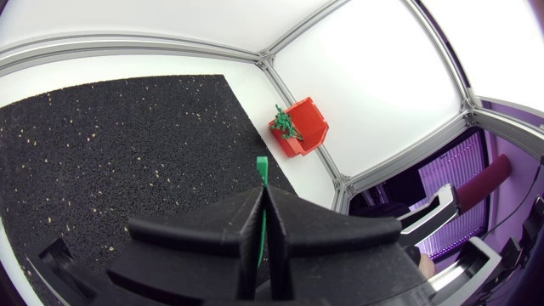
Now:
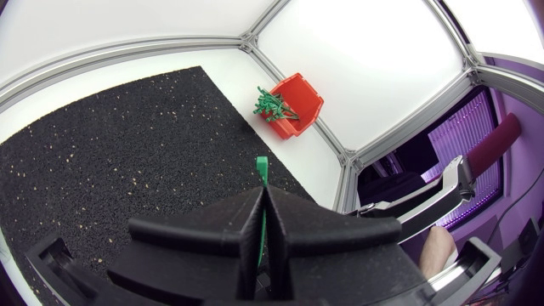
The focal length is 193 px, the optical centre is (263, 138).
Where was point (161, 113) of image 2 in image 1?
[187, 113]
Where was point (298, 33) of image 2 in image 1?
[314, 59]
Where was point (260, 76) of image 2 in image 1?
[272, 95]
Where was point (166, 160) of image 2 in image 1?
[188, 158]
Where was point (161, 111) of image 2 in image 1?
[187, 111]
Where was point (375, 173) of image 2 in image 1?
[363, 202]
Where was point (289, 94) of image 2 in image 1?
[297, 116]
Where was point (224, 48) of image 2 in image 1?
[243, 61]
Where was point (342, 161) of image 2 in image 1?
[337, 185]
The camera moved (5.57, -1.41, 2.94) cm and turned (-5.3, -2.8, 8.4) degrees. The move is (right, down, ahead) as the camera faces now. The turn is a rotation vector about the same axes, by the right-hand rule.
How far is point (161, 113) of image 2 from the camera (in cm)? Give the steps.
Same point in image 1: (187, 113)
Lens distortion: too large to triangulate
Estimated depth ≈ 34.2 cm
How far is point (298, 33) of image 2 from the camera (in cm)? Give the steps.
Same point in image 1: (314, 59)
Lens distortion: too large to triangulate
Estimated depth ≈ 69.9 cm
